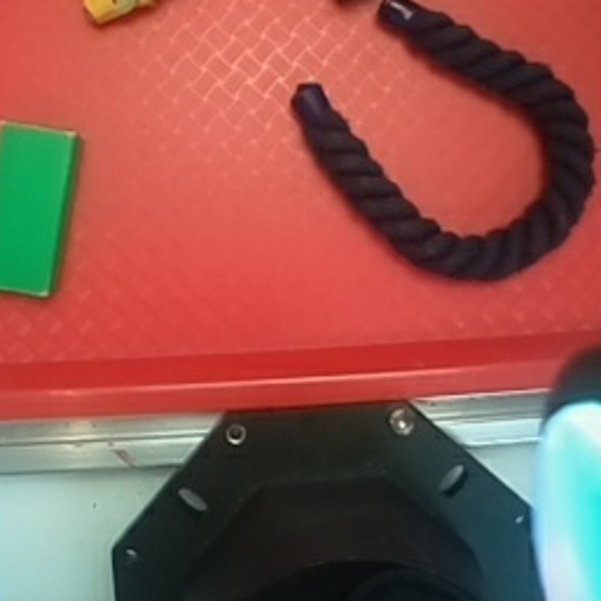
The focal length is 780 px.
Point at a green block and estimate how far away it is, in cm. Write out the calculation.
Position in the image: (36, 160)
Edge pixels: (14, 290), (41, 129)
Apparent size = sqrt((41 - 14)**2 + (290 - 129)**2) = 163 px
Real size ~ 5.9 cm
Distance = focal length * real size / apparent size = 780 * 5.9 / 163 = 28.2 cm
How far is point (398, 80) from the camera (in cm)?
30.0
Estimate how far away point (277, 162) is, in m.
0.296
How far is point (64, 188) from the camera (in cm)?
28.0
